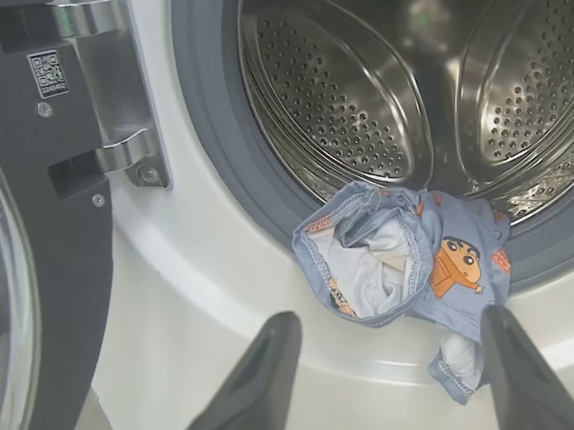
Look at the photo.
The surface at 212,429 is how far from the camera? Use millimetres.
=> Estimated at 75 millimetres.
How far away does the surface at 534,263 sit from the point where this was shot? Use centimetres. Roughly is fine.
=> Its depth is about 33 centimetres.
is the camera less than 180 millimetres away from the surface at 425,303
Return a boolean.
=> False
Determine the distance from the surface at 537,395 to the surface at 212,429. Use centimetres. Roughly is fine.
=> approx 5 centimetres
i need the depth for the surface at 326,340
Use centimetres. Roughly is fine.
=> Roughly 40 centimetres from the viewpoint.
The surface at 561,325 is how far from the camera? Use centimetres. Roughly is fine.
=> It's 34 centimetres away.
